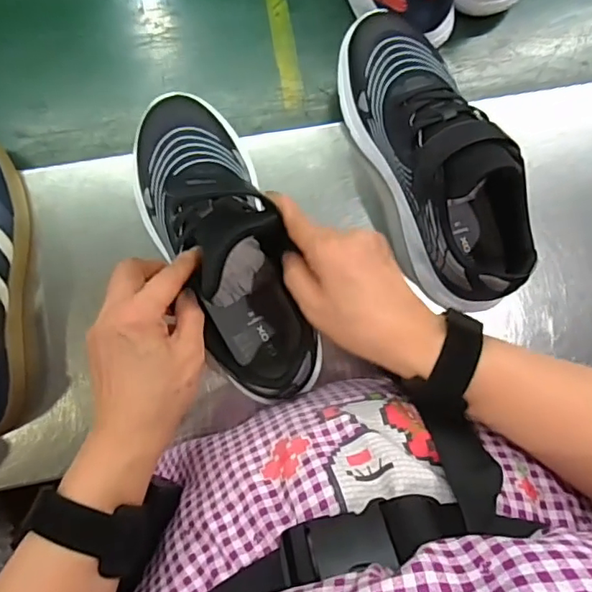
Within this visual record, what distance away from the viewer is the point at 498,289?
398mm

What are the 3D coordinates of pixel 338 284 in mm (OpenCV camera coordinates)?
(25, -7, 322)

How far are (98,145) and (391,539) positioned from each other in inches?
16.65

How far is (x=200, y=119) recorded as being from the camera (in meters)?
0.428

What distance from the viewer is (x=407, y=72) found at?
428 millimetres

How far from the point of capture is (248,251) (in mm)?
389

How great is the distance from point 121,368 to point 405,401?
0.581 ft

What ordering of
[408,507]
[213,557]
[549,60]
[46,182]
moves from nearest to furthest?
1. [408,507]
2. [213,557]
3. [46,182]
4. [549,60]

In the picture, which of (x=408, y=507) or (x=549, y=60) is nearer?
(x=408, y=507)

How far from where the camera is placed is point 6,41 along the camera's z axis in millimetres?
510

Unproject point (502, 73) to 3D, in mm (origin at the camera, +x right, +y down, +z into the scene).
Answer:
(204, -219, 527)

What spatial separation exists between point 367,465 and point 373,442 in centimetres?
1.3

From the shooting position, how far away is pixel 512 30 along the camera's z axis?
21.07 inches

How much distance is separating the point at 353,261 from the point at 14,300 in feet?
0.970

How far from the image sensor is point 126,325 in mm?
316

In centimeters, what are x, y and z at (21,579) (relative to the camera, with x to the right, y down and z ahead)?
(-13.9, 14.3, 27.2)

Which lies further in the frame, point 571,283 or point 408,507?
point 571,283

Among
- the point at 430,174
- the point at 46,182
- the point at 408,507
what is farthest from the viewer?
the point at 46,182

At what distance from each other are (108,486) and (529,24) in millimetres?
559

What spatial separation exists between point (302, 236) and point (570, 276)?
29.6cm

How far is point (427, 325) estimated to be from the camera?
313 millimetres

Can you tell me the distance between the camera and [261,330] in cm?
44.3

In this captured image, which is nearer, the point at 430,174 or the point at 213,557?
the point at 213,557
